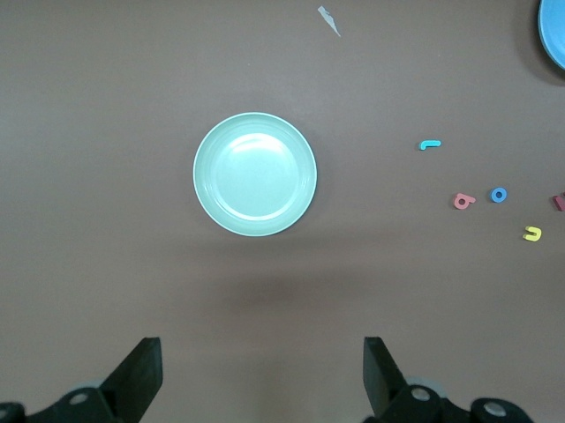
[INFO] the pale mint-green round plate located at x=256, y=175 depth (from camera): 0.57 meters.
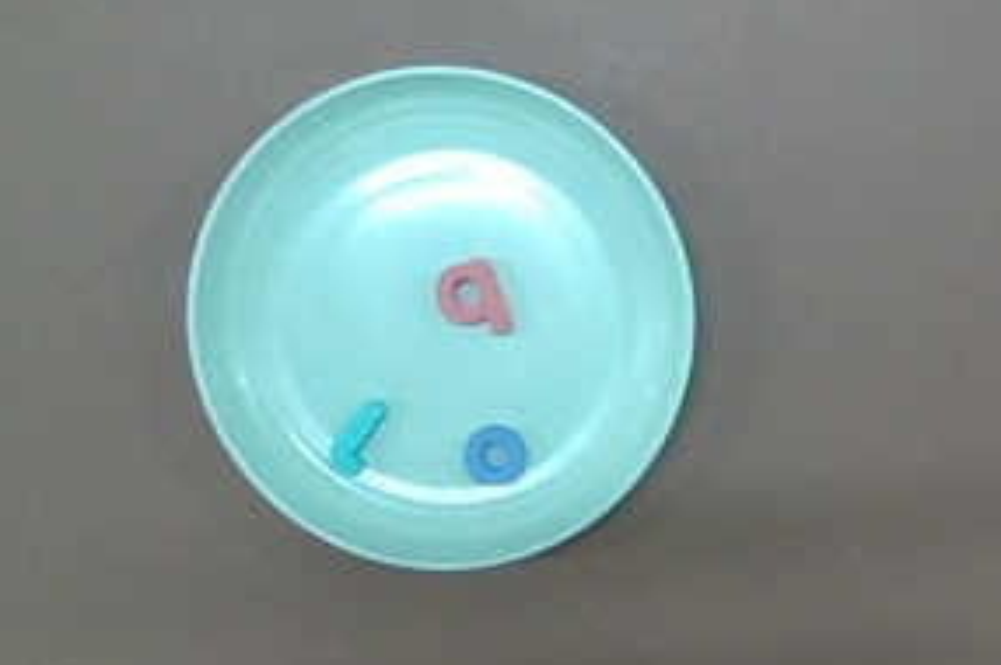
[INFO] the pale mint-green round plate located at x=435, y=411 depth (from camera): 0.56 meters.
